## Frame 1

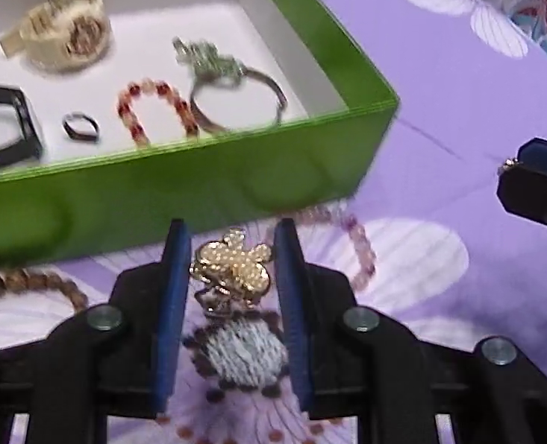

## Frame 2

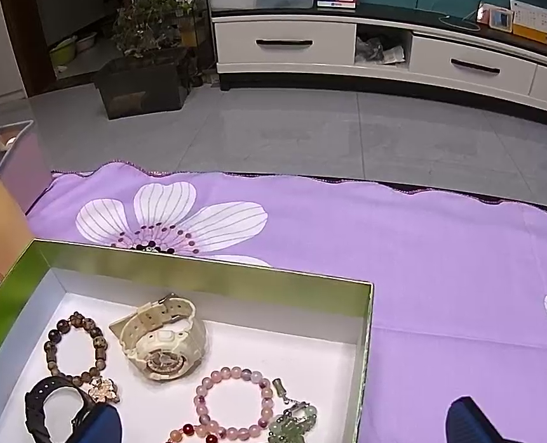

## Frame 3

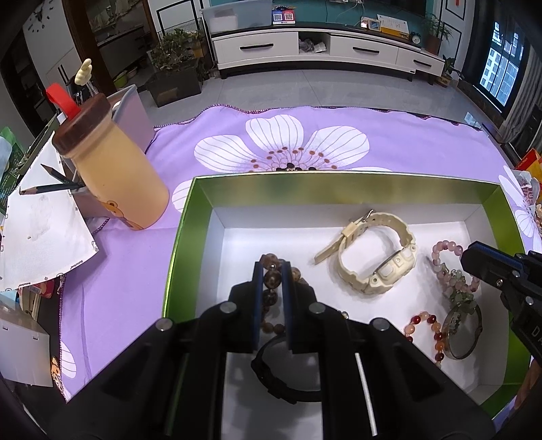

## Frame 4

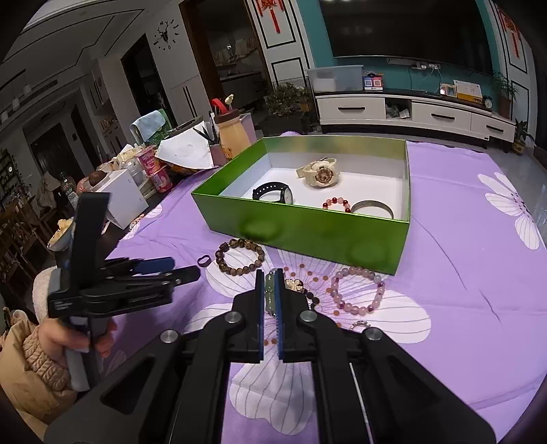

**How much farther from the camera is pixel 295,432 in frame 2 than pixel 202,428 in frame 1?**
4.3 cm.

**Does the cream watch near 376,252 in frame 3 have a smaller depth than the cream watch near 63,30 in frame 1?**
Yep.

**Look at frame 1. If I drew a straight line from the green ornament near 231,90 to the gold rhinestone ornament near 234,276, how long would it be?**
18.7 cm.

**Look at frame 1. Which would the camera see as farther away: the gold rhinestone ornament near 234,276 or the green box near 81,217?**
The green box.

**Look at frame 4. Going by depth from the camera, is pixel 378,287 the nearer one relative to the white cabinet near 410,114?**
Yep.

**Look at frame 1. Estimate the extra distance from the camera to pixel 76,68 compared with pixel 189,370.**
8.1 cm.

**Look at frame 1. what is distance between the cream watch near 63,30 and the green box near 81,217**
14.1 cm.

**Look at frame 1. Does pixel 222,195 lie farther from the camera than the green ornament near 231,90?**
Nope.

